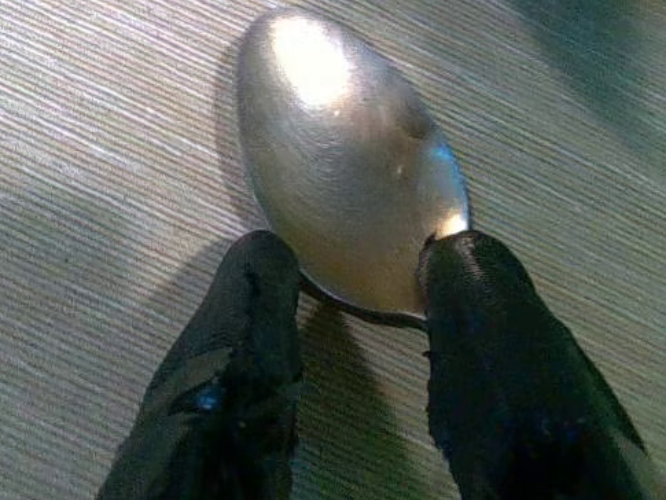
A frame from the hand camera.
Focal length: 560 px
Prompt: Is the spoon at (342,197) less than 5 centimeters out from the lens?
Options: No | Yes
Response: No

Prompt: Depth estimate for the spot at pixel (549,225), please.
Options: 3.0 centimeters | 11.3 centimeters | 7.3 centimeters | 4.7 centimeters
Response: 11.3 centimeters

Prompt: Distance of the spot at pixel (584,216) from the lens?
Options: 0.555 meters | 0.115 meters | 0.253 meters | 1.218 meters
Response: 0.115 meters

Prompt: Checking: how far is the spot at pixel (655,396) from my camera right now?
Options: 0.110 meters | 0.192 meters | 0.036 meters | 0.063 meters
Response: 0.110 meters

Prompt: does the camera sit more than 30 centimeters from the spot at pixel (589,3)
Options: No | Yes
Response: No

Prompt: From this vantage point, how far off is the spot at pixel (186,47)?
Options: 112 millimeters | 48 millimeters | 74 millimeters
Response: 112 millimeters

